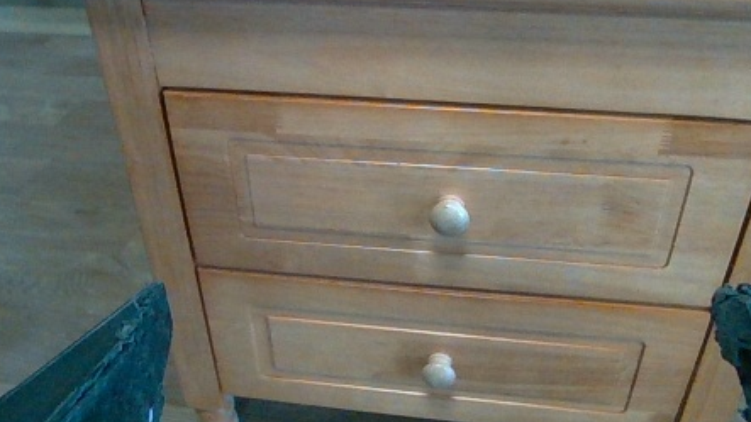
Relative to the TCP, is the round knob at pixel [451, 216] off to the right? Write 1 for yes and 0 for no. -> 1
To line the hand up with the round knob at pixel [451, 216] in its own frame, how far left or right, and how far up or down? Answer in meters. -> right: 0.04 / down: 0.18
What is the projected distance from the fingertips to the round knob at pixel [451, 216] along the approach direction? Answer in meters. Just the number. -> 0.27
